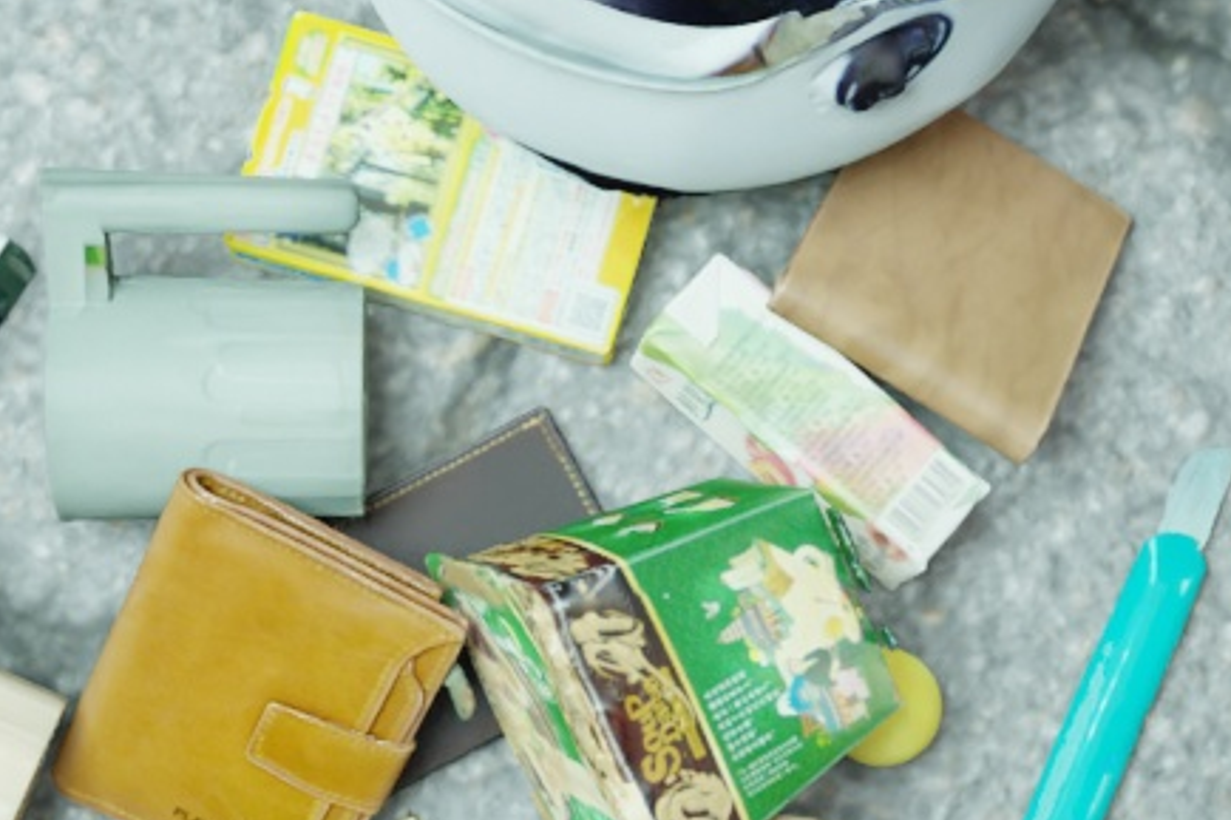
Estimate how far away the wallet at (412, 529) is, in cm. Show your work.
Edge pixels: (547, 411), (402, 785)
Physical size ≈ 13.8 cm
Size in the image = sqrt((547 - 402)^2 + (785 - 411)^2) = 401 px
Focal length ≈ 2600 px
Distance from the camera = focal length * physical size / size in the image = 2600 * 13.8 / 401 = 89.5 cm
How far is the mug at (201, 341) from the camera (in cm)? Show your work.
Edge pixels: (152, 177), (152, 519)
Physical size ≈ 11.3 cm
Size in the image = 519 - 177 = 342 px
Distance from the camera = focal length * physical size / size in the image = 2600 * 11.3 / 342 = 85.9 cm
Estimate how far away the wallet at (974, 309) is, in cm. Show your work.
Edge pixels: (829, 187), (1082, 346)
Physical size ≈ 10.0 cm
Size in the image = sqrt((1082 - 829)^2 + (346 - 187)^2) = 299 px
Distance from the camera = focal length * physical size / size in the image = 2600 * 10.0 / 299 = 87.0 cm
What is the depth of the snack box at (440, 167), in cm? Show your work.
Edge pixels: (256, 126), (646, 244)
Physical size ≈ 14.1 cm
Size in the image = sqrt((646 - 256)^2 + (244 - 126)^2) = 407 px
Distance from the camera = focal length * physical size / size in the image = 2600 * 14.1 / 407 = 90.1 cm
